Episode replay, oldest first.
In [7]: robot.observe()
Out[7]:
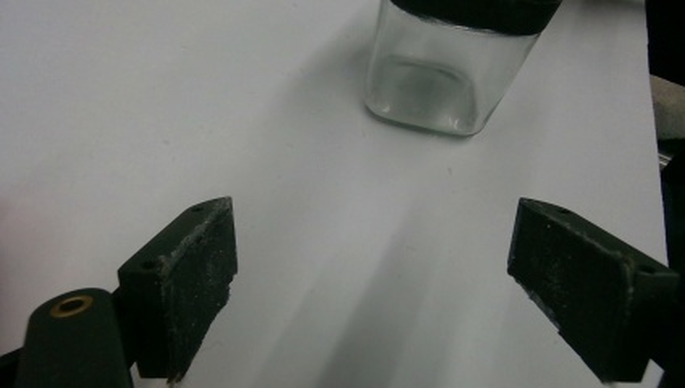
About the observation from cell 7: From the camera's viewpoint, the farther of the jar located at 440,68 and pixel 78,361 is the jar located at 440,68.
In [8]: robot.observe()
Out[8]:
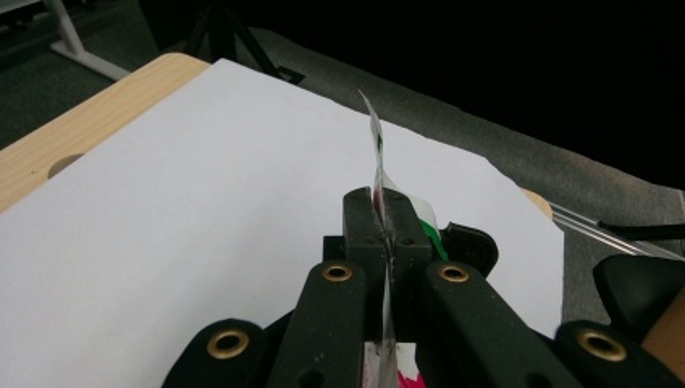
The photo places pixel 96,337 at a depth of 270 mm.
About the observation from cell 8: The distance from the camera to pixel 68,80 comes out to 1470 mm.
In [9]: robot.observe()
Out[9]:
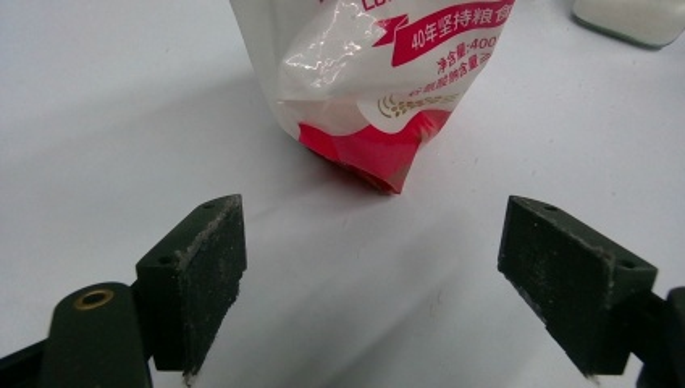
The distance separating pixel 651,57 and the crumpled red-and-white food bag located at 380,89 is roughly 266 mm.
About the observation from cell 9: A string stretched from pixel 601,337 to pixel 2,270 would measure 193 mm.
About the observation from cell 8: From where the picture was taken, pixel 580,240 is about 1225 mm away.
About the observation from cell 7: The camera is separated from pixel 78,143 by 178 mm.
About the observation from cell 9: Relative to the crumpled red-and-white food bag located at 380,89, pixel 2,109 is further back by 70 mm.
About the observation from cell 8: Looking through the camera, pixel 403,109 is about 1590 mm away.
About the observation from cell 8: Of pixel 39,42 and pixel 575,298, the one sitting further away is pixel 39,42.
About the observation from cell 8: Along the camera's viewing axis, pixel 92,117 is 441 mm out.
